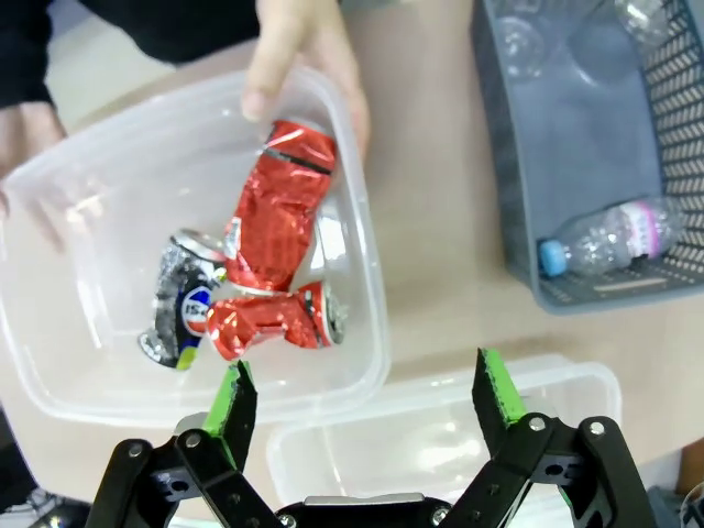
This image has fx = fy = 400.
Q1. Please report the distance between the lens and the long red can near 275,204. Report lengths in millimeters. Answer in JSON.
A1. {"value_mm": 255}

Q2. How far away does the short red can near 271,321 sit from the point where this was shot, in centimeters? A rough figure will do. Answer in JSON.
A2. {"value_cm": 26}

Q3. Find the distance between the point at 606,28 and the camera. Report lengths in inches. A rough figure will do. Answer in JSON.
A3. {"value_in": 11}

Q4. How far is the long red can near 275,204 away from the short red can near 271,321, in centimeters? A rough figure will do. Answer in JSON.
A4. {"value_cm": 8}

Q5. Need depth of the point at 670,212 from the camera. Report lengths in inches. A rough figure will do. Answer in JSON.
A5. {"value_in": 12}

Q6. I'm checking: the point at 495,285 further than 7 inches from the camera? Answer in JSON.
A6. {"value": true}

